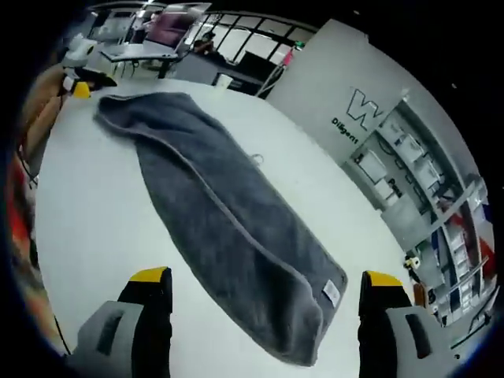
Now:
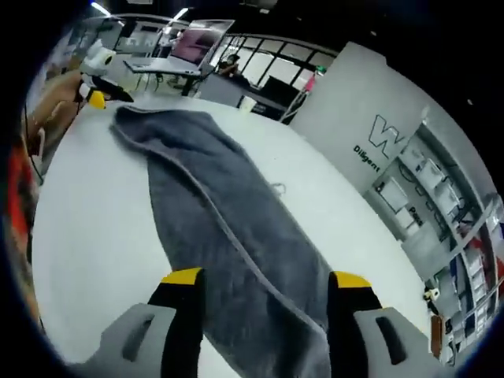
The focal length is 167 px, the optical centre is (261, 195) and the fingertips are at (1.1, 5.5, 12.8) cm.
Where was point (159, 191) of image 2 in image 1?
[150, 170]
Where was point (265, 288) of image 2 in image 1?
[252, 245]
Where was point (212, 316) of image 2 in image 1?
[208, 273]
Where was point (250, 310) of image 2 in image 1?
[241, 265]
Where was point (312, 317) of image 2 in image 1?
[297, 269]
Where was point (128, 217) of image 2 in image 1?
[125, 196]
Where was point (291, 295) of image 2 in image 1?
[276, 251]
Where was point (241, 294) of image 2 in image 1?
[232, 251]
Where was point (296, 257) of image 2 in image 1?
[277, 219]
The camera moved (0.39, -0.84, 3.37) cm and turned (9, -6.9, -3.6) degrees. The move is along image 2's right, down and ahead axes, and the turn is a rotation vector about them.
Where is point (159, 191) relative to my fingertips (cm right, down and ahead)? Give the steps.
Same point in image 1: (150, 170)
Lens distortion: too large to triangulate
Depth by eye ≈ 21.3 cm
Right of the camera ≈ -15.0 cm
Down from the camera ≈ -0.6 cm
From the fingertips = (right, down, depth) - fingertips = (-15.0, -0.6, 21.3) - (1.1, 5.5, 12.8) = (-16.1, -6.1, 8.5) cm
Between the fingers? no
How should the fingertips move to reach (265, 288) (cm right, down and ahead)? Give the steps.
Same point in image 1: (252, 245)
Lens distortion: too large to triangulate
Depth by eye ≈ 19.3 cm
Right of the camera ≈ 0.6 cm
Down from the camera ≈ 12.1 cm
From the fingertips = (right, down, depth) - fingertips = (0.6, 12.1, 19.3) - (1.1, 5.5, 12.8) = (-0.5, 6.6, 6.5) cm
Between the fingers? no
